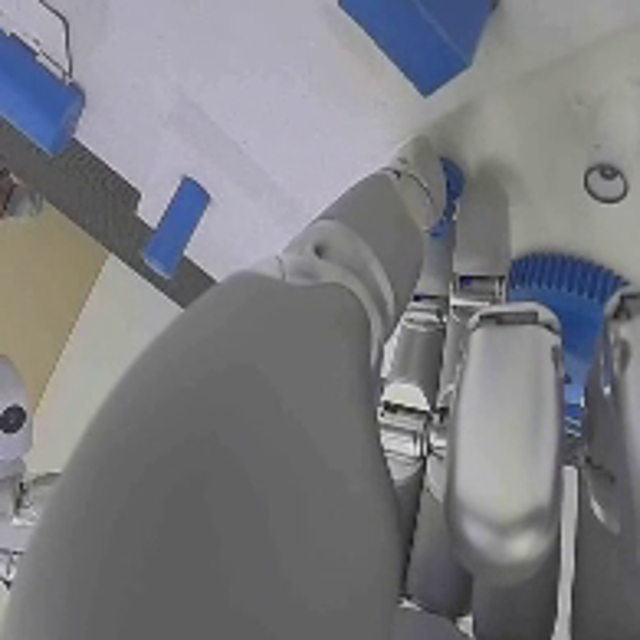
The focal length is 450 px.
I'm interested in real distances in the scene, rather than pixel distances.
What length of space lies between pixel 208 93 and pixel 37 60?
0.112 m

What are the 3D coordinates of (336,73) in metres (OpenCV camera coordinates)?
(0.004, -0.052, 0.111)

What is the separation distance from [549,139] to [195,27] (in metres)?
0.104

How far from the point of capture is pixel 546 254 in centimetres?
12.8

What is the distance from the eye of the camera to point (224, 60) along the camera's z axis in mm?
130

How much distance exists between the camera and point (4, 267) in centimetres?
200.1

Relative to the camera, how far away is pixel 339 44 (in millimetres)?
101

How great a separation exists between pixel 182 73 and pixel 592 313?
0.493ft

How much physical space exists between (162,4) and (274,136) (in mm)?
52

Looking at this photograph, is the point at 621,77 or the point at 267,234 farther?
the point at 267,234

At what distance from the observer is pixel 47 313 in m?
2.066

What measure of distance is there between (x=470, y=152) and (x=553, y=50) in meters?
0.041

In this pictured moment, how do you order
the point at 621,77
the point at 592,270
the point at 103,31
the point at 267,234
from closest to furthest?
the point at 621,77, the point at 592,270, the point at 103,31, the point at 267,234

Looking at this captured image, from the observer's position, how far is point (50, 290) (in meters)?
2.046

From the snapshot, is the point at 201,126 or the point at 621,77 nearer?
the point at 621,77

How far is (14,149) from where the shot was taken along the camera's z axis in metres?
0.434

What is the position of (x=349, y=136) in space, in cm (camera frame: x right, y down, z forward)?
(0.9, -4.4, 13.0)

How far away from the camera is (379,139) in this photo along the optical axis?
124 mm

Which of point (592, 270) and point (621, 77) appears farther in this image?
point (592, 270)

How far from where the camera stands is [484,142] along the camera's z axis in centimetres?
10.6

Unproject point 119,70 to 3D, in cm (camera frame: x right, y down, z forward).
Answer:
(-8.5, -8.5, 16.9)

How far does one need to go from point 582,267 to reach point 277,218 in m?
0.120

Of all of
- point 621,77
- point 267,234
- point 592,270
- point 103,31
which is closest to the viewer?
point 621,77
